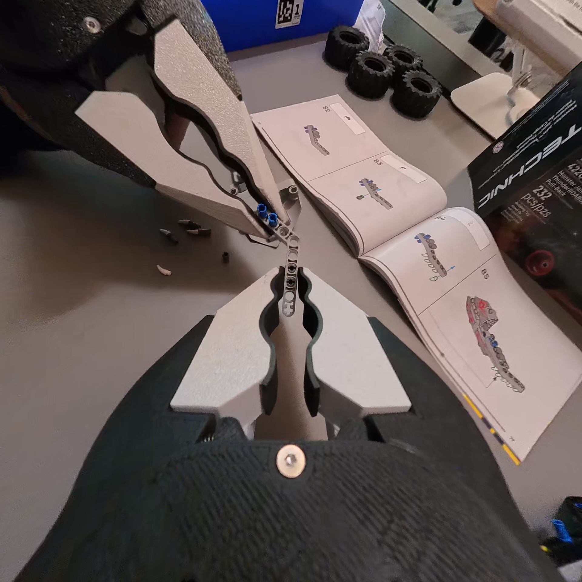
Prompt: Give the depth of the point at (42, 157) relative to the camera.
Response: About 0.207 m

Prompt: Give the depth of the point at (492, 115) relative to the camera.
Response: About 0.343 m

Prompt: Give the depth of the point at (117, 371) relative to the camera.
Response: About 0.159 m

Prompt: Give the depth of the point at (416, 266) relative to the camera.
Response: About 0.208 m

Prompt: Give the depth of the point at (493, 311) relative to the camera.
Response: About 0.223 m

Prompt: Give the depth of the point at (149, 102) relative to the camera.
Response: About 0.135 m

